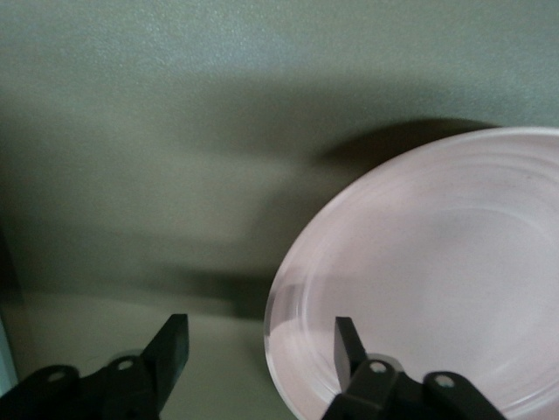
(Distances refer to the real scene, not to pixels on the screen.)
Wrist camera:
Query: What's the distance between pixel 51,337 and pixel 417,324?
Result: Around 0.209 m.
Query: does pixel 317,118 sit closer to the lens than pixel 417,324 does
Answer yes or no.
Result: yes
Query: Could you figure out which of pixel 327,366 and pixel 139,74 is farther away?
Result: I'd go with pixel 327,366.
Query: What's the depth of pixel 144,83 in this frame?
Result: Approximately 0.143 m.
